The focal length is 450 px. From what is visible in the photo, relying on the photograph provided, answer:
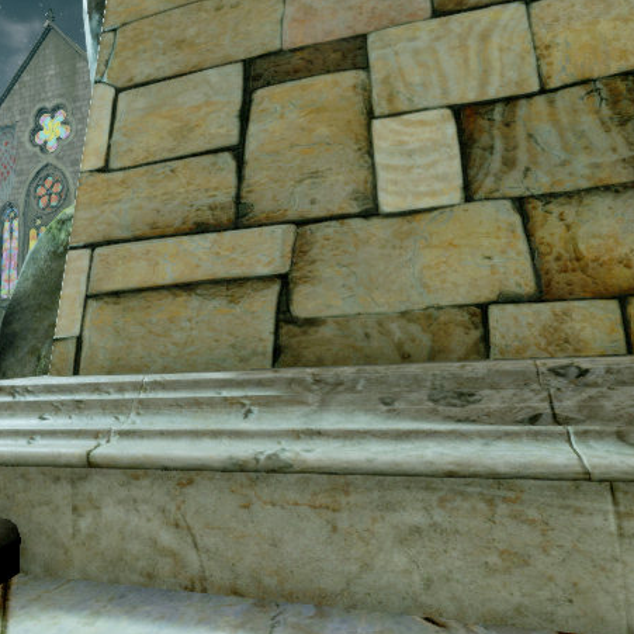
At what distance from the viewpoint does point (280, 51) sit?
156cm

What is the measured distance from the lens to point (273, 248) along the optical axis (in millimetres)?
1472

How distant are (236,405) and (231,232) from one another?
60 centimetres

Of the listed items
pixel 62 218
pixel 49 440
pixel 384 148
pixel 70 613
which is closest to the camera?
pixel 70 613

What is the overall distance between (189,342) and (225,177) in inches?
23.3

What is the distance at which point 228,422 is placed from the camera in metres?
1.22

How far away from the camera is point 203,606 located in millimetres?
1056

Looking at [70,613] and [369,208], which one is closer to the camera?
[70,613]

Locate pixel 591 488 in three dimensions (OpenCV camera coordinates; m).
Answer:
(0.53, 0.33, 0.94)

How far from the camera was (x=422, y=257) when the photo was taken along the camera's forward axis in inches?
53.5

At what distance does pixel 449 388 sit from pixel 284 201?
783mm

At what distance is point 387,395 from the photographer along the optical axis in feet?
3.81

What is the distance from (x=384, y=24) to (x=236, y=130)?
623mm

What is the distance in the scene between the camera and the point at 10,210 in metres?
30.5

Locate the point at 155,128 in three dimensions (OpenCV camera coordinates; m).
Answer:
(-0.63, -0.73, 1.64)

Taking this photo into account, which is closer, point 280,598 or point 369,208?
point 280,598

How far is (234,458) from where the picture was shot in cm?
107

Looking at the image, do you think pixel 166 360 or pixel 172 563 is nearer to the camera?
pixel 172 563

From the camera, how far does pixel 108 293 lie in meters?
1.59

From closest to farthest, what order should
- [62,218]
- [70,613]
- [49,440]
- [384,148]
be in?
1. [70,613]
2. [49,440]
3. [384,148]
4. [62,218]

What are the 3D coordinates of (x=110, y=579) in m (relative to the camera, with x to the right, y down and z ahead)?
(-0.53, 0.66, 1.17)

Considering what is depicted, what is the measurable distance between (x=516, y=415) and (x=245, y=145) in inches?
46.8

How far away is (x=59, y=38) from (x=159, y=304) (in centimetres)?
3907
